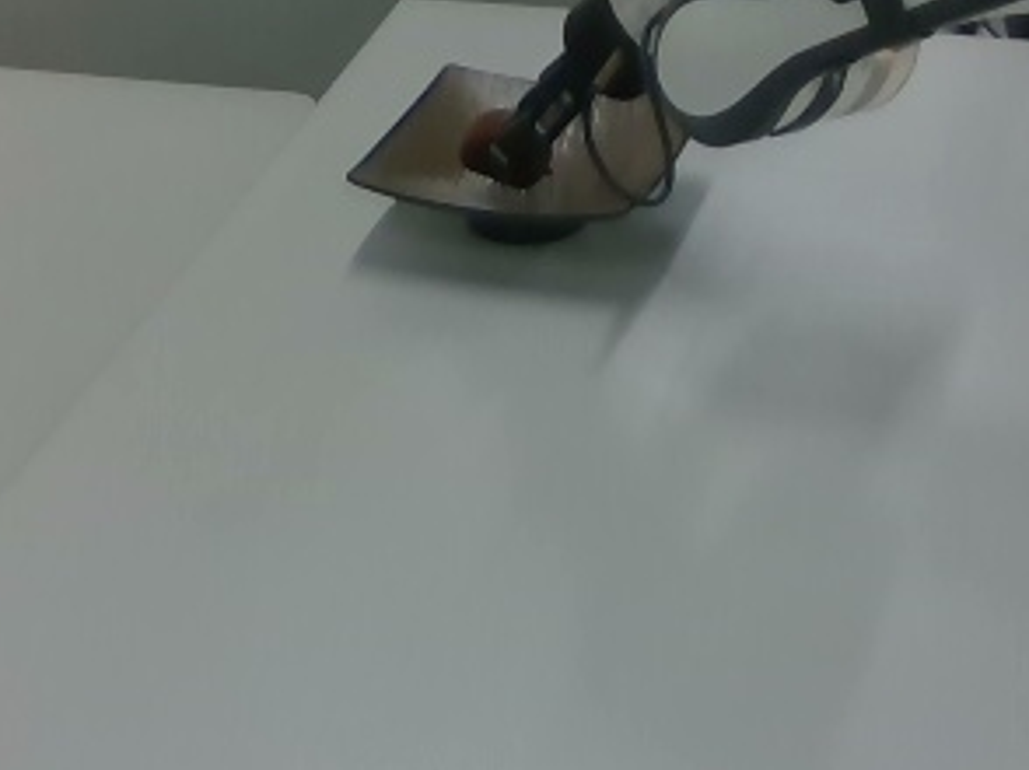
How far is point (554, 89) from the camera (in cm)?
144.3
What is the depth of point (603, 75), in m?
1.421
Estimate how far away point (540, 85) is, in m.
1.469
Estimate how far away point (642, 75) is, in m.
1.417
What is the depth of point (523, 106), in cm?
148.3
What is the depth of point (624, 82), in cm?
142.2
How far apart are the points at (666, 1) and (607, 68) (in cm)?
7.4
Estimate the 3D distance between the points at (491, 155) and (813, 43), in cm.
35.5
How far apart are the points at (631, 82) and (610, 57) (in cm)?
2.5
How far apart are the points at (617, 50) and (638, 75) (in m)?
0.023
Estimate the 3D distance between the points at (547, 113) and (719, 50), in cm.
22.4
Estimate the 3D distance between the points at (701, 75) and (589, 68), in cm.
19.3
